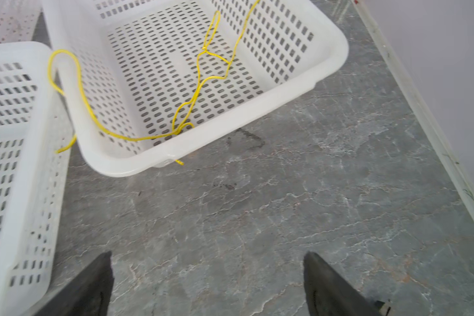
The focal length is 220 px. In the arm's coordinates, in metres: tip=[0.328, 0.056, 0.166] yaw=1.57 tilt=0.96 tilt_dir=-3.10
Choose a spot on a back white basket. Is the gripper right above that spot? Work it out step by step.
Back white basket: at (131, 6)
Spot straight below the gripper: (214, 265)
Offset right in the picture ≈ -0.138 m
Offset up in the picture ≈ 0.379 m
Picture right, in the arm's axes = (cos(yaw), sin(yaw)) = (cos(1.57), sin(1.57)) = (0.001, 1.000)
Picture up, in the arm's axes = (-sin(yaw), cos(yaw)) = (-1.000, 0.001)
Move = offset right × picture right + offset up × picture up = -0.138 × (0.001, 1.000) + 0.379 × (-1.000, 0.001) = (-0.379, -0.138) m
Goal = tip + move = (0.328, 0.056) + (-0.379, -0.138) = (-0.051, -0.082) m
Length of the move = √((-0.379)² + (-0.138)²) = 0.403 m
Lined up (within 0.02 m)? 0.403 ≥ 0.02, so no
